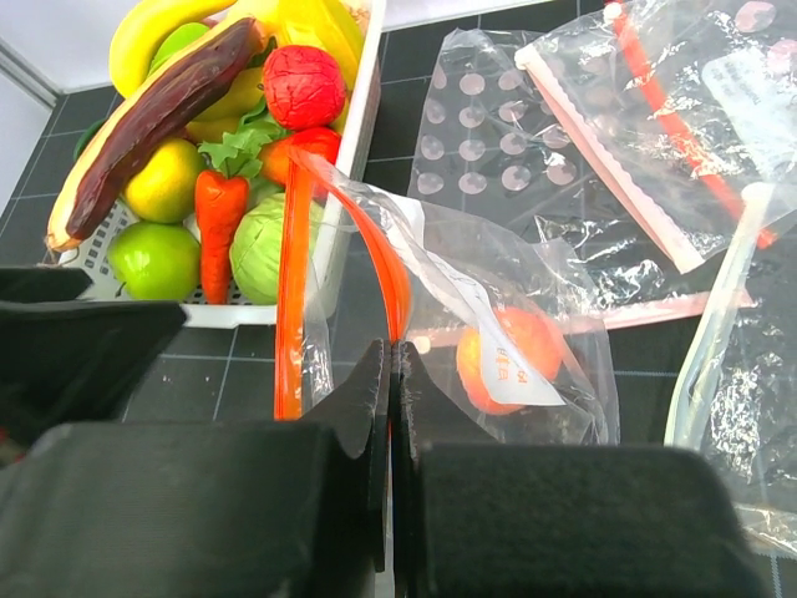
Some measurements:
Is less or more of the carrot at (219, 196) found on the photo's left half than on its right half?
More
Would you need to add to the carrot's x-coordinate to reach the centre's x?
Yes
